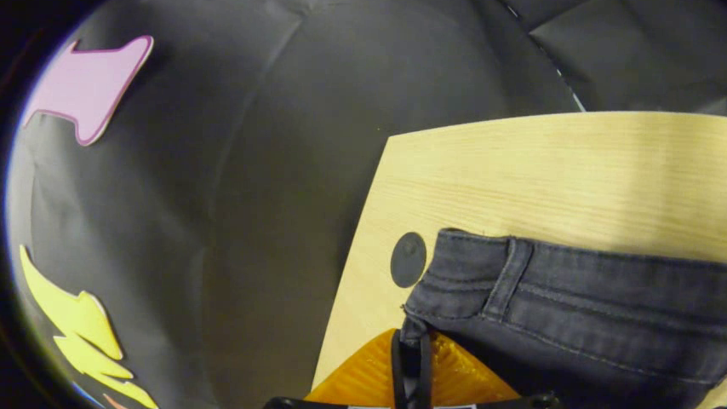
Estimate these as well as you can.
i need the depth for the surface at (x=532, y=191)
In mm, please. Approximately 142mm.
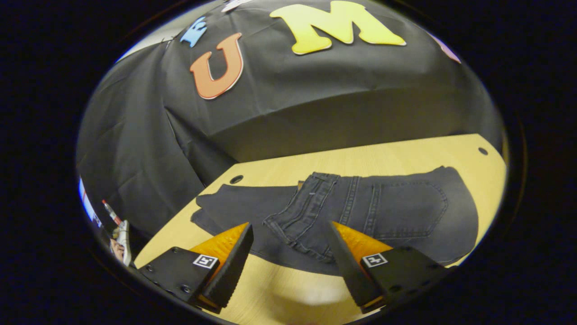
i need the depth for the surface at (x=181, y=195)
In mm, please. Approximately 659mm.
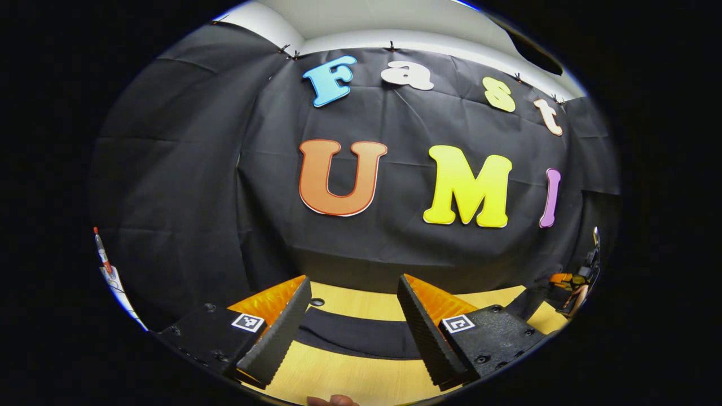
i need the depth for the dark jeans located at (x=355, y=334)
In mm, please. Approximately 364mm.
